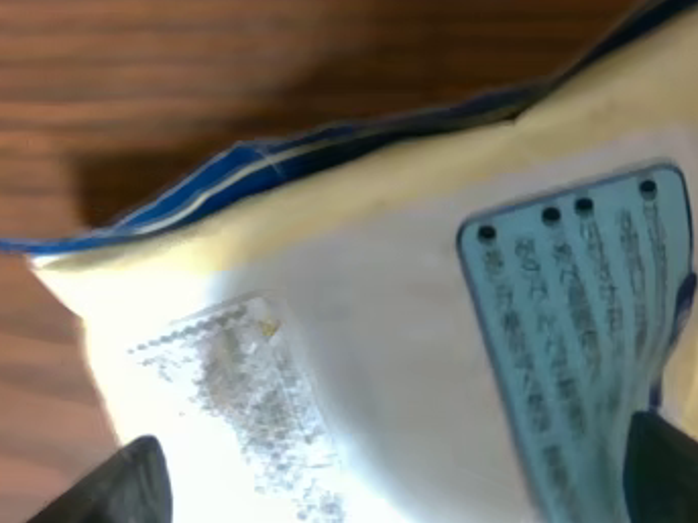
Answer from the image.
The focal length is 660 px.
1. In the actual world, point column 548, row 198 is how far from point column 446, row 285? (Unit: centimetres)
2.0 cm
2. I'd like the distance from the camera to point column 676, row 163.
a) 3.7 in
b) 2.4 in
a
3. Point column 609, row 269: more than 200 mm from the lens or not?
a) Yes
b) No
b
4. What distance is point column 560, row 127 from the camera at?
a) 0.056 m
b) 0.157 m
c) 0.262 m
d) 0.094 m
d
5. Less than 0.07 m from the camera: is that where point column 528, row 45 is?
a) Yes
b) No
b
